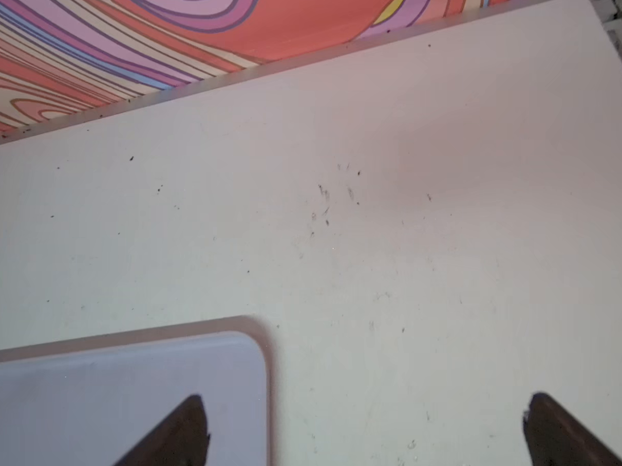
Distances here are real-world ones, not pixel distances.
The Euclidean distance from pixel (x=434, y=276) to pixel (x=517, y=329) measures 0.074 m.
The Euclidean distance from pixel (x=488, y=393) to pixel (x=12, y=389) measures 0.428 m.
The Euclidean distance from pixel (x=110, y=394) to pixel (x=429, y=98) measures 0.394 m.
